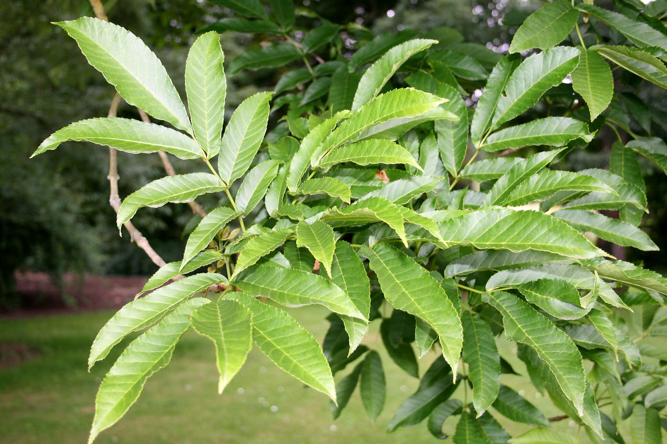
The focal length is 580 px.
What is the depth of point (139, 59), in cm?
31.2
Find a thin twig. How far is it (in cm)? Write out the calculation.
Pixel: (171, 169)
Opposite edges: (136, 108), (202, 218)
Size in the image = √((202 - 136)² + (218 - 108)²) = 128 px
Physical size ≈ 10.8 cm
Depth = focal length · physical size / size in the image = 580 · 10.8 / 128 = 48.9 cm
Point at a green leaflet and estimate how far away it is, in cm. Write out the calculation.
Pixel: (124, 137)
Opposite edges: (44, 140), (200, 147)
Size in the image = √((200 - 44)² + (147 - 140)²) = 156 px
Physical size ≈ 8.4 cm
Depth = focal length · physical size / size in the image = 580 · 8.4 / 156 = 31.2 cm
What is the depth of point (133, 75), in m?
0.312
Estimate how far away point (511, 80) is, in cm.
37.0
